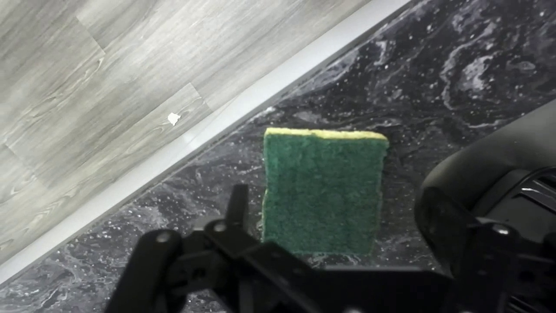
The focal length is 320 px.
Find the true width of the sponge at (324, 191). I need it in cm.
about 6.7 centimetres
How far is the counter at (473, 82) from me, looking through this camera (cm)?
about 17.8 centimetres
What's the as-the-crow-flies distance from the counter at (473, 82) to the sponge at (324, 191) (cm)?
about 10.3 centimetres
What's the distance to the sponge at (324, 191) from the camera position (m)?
about 0.185 metres
